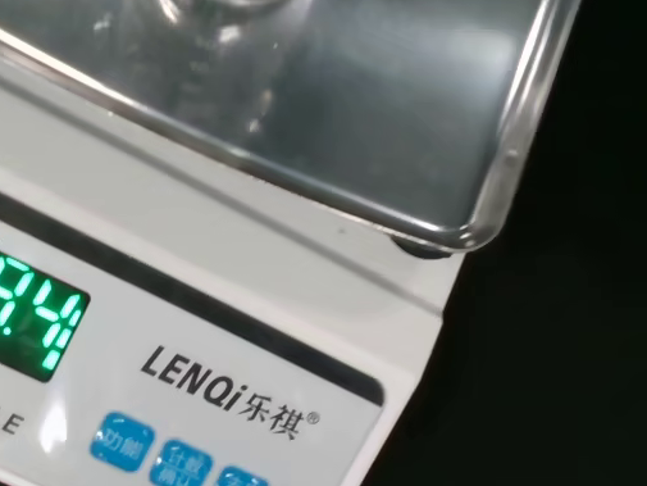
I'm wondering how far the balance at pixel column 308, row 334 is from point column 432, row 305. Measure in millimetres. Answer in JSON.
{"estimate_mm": 35}

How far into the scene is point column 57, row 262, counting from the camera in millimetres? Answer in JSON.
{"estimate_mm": 183}

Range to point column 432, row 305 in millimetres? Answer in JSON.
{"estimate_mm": 202}

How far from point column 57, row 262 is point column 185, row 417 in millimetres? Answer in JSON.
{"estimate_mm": 48}

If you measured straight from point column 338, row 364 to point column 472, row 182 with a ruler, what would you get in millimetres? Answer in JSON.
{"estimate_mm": 57}

